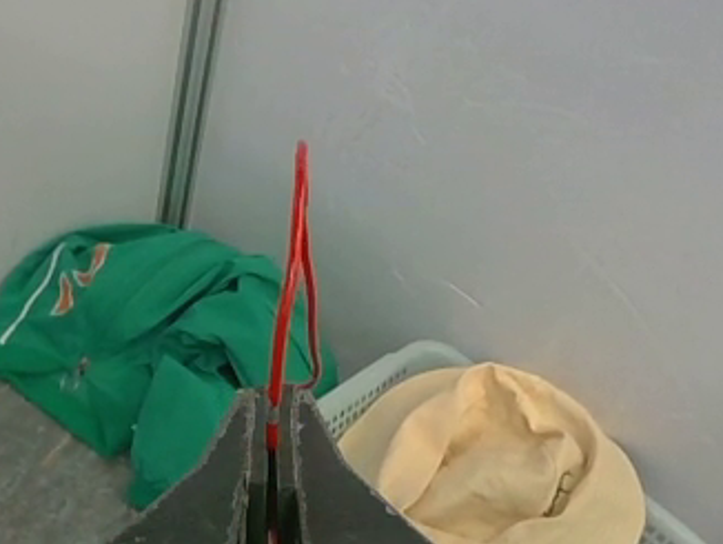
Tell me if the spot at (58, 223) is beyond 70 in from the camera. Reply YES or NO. NO.
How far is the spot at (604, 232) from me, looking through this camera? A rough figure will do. 29 in.
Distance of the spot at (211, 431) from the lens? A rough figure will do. 28 in.
